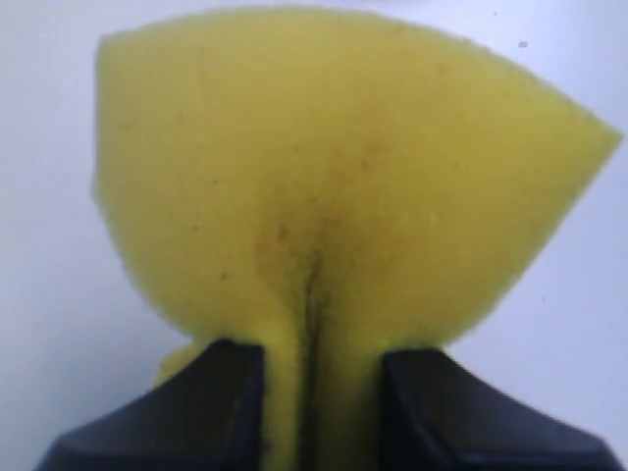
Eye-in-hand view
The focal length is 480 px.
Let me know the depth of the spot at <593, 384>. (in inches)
9.2
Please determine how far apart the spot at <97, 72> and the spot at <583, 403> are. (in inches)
11.3
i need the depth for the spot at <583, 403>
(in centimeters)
23.2
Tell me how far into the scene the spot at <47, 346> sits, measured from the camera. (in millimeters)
219
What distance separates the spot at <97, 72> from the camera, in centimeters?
24.7
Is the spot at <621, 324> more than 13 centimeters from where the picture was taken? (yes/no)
yes
